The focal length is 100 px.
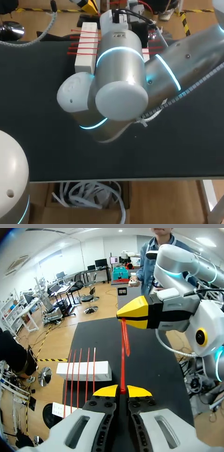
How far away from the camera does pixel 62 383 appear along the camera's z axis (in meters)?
1.300

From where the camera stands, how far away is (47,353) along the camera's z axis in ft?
5.682

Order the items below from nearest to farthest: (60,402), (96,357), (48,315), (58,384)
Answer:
(96,357)
(60,402)
(58,384)
(48,315)

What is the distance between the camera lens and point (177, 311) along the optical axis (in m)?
0.122

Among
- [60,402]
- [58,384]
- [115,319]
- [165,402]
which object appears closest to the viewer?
[165,402]

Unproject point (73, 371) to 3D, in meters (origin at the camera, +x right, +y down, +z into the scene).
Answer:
(-0.189, 0.148, 0.428)

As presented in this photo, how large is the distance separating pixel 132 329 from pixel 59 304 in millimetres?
2297

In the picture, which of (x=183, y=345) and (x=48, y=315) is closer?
(x=183, y=345)

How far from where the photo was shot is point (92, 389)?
0.463m

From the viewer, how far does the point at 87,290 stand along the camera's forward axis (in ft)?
12.056

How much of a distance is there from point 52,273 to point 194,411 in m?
7.158

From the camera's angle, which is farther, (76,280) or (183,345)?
(76,280)

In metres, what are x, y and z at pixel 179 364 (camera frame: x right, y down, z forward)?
(0.392, 0.145, 0.474)

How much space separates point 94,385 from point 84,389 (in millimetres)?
65

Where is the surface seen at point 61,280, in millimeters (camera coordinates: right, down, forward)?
(-2717, -3058, 3947)

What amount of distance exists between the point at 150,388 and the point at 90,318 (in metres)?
2.129

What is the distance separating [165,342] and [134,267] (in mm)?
4454

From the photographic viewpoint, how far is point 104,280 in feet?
13.616

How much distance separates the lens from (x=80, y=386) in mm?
478

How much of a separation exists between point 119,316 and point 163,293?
0.074 metres

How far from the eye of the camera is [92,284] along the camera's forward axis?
7.709 feet

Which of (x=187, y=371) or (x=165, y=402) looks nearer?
(x=165, y=402)

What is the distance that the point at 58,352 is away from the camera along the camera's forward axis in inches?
67.79
